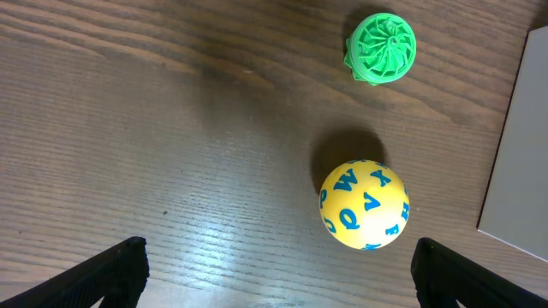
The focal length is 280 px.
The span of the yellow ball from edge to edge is 61 mm.
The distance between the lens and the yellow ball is 182 mm.
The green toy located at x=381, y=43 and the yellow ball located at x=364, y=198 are 116 mm apart.
